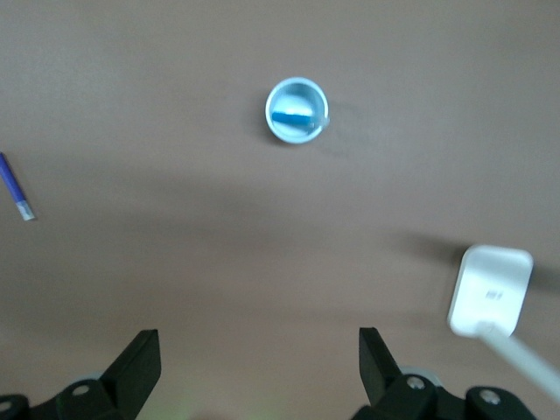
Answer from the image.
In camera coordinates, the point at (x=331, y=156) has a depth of 589 mm.
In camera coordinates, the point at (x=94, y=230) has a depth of 624 mm.
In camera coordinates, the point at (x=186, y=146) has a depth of 594 mm.
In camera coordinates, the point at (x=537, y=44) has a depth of 550 mm.
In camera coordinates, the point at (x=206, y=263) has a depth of 629 mm.
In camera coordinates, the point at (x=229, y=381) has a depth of 669 mm.
